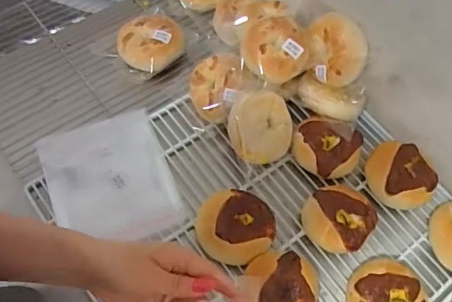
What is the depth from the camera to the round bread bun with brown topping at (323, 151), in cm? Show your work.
Edges: (291, 146), (362, 145)
True size across the line of sight ~ 11.6 cm
Size in pixels = sqrt((362 - 291)**2 + (146 - 145)**2) = 71 px
Focal length ~ 460 px
Depth = focal length * true size / size in pixels = 460 * 11.6 / 71 = 75.2 cm
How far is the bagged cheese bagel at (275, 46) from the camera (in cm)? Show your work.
Edges: (240, 50), (310, 50)
True size across the line of sight ~ 11.1 cm
Size in pixels = 310 - 240 = 70 px
Depth = focal length * true size / size in pixels = 460 * 11.1 / 70 = 72.9 cm
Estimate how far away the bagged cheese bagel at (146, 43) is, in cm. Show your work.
Edges: (116, 43), (185, 43)
True size across the line of sight ~ 12.4 cm
Size in pixels = 185 - 116 = 69 px
Depth = focal length * true size / size in pixels = 460 * 12.4 / 69 = 82.7 cm
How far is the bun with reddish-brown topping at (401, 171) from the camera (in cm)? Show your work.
Edges: (364, 175), (438, 175)
True size across the line of sight ~ 12.0 cm
Size in pixels = 438 - 364 = 74 px
Depth = focal length * true size / size in pixels = 460 * 12.0 / 74 = 74.6 cm
